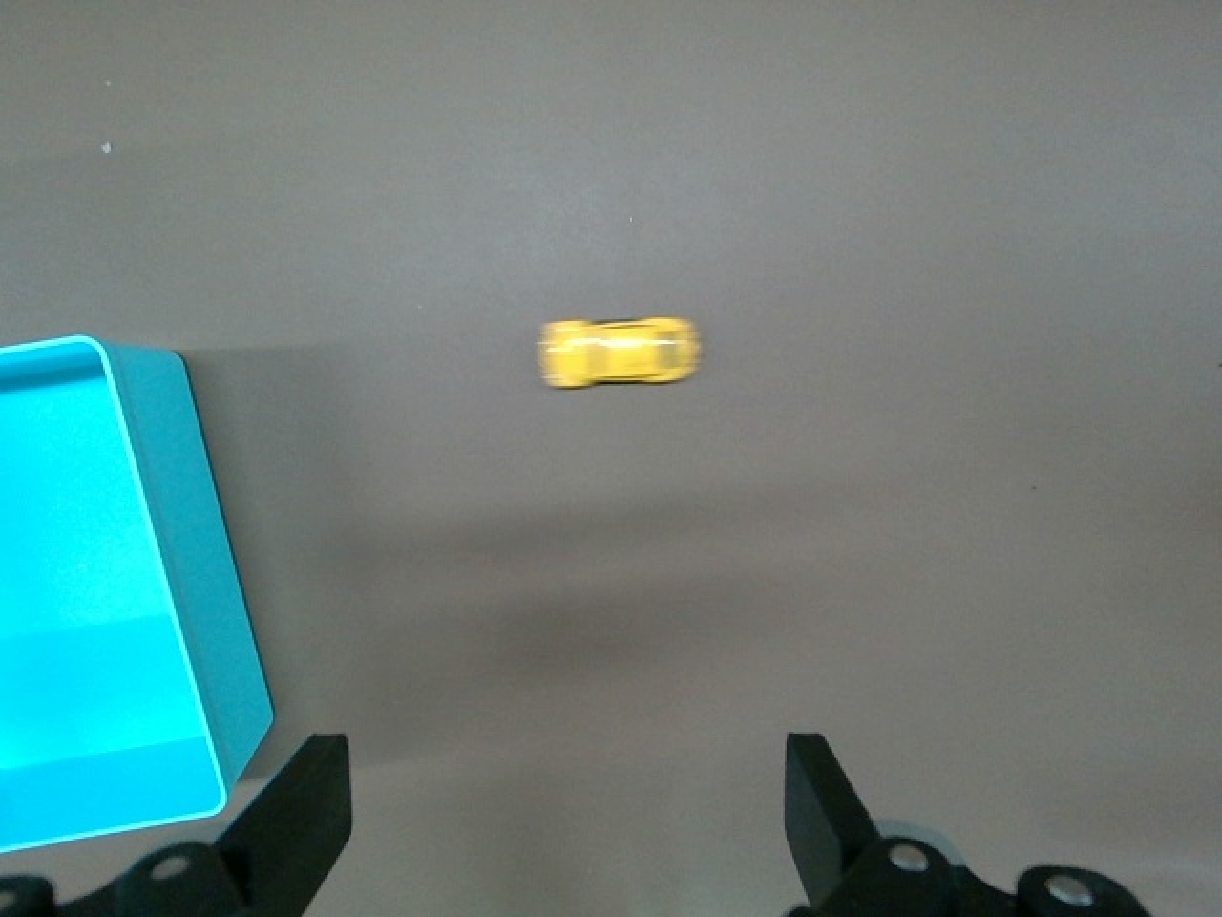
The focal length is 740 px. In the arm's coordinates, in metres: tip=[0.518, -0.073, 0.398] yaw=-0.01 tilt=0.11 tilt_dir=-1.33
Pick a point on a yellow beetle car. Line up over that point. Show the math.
Yellow beetle car: at (583, 354)
Going straight down, the gripper lands at: (587, 443)
Error right in the picture ~ -0.001 m
Error up in the picture ~ 0.067 m
Picture right, in the arm's axes = (cos(yaw), sin(yaw)) = (cos(-0.01), sin(-0.01)) = (1.000, -0.010)
Picture up, in the arm's axes = (-sin(yaw), cos(yaw)) = (0.010, 1.000)
Move = error right * picture right + error up * picture up = -0.001 * (1.000, -0.010) + 0.067 * (0.010, 1.000) = (0.000, 0.067) m
Goal = tip + move = (0.518, -0.073) + (0.000, 0.067) = (0.518, -0.006) m
Length of the move = sqrt(0.000**2 + 0.067**2) = 0.067 m
Already lined up (within 0.02 m)? 0.067 >= 0.02, so no
